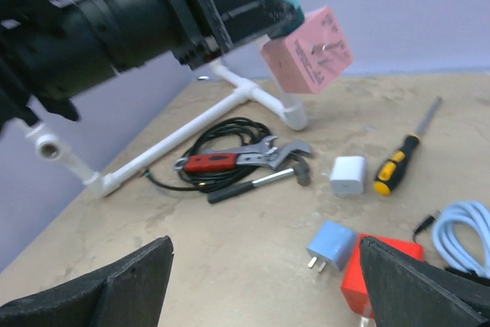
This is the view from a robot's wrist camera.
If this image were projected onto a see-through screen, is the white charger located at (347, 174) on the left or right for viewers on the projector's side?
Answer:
right
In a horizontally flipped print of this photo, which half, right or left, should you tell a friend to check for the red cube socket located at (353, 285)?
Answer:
left
